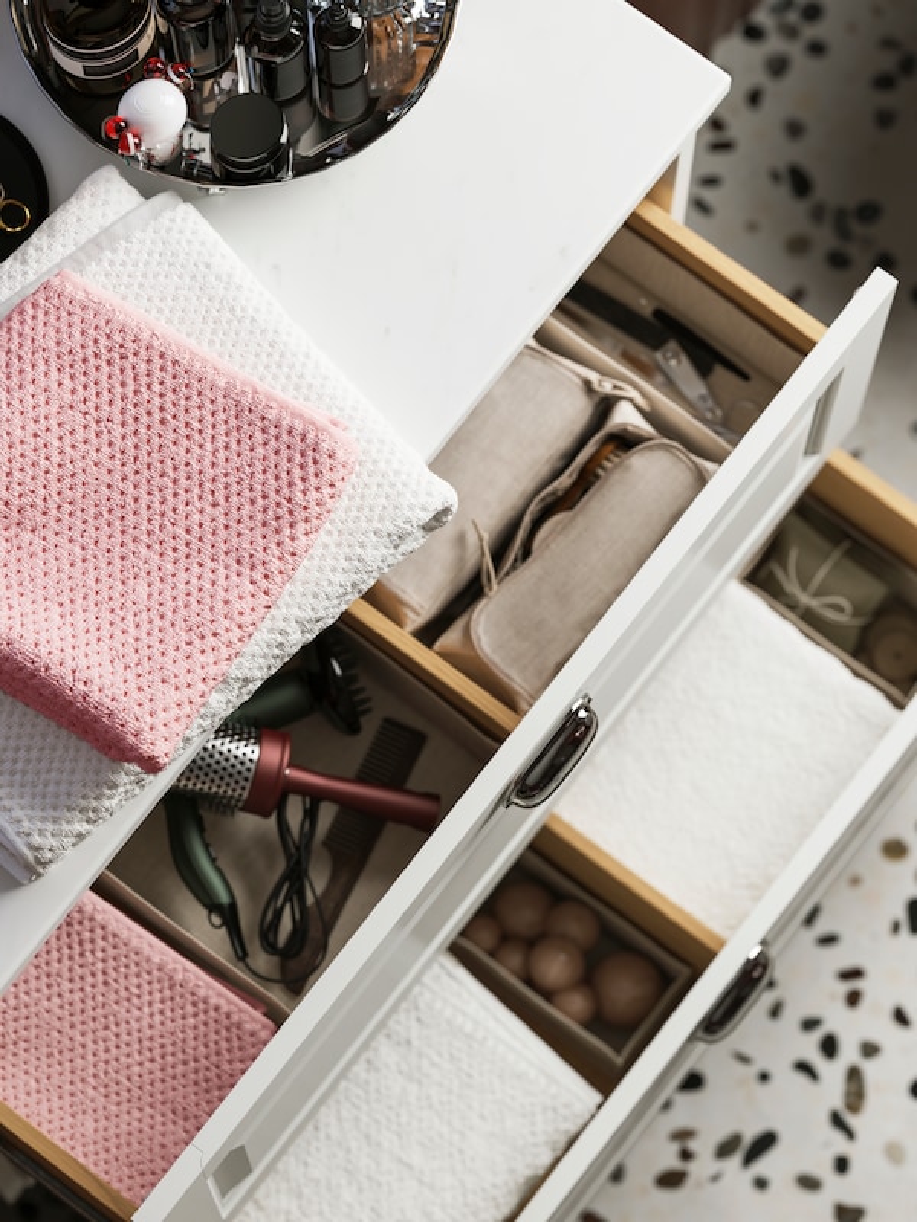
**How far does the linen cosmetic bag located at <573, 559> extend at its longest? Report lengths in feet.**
0.7

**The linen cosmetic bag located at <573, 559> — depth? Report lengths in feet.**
5.2

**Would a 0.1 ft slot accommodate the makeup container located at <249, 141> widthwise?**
no

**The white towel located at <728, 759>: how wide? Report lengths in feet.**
0.7

